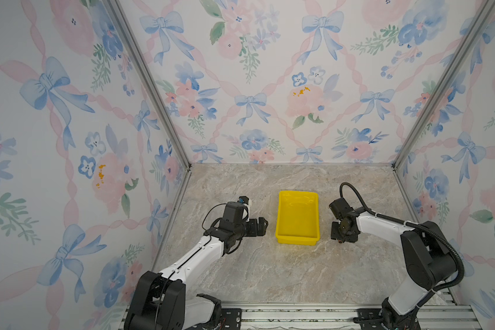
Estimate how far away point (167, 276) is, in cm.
44.8
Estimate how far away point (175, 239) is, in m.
0.95
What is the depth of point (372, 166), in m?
1.23
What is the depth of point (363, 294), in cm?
81.2
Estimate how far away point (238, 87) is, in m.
0.93
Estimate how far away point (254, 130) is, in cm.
109.5
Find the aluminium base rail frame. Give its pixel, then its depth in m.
(360, 324), 0.746 m
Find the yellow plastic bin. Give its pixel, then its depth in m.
(297, 224), 0.994 m
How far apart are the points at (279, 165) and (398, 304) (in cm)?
82.7
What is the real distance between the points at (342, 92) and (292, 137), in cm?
31.2
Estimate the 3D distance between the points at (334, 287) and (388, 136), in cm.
78.2
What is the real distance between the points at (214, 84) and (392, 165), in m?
1.02
